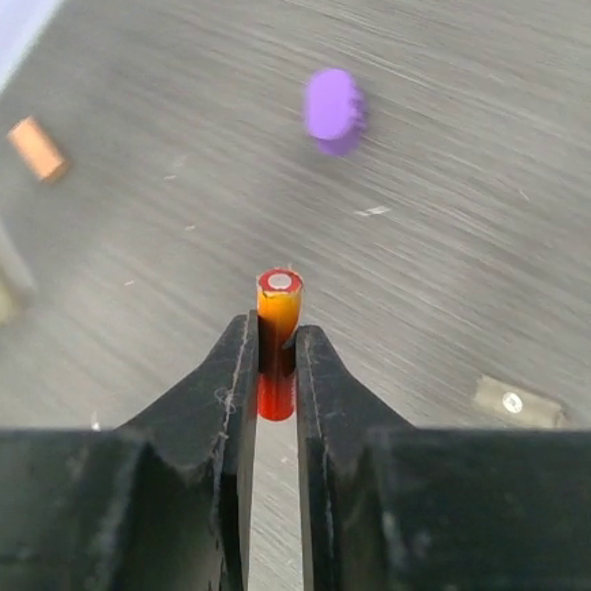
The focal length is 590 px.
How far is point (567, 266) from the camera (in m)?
0.42
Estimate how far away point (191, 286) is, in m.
0.50
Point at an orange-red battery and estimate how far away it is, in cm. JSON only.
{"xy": [279, 283], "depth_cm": 13.9}
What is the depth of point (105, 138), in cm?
57.0
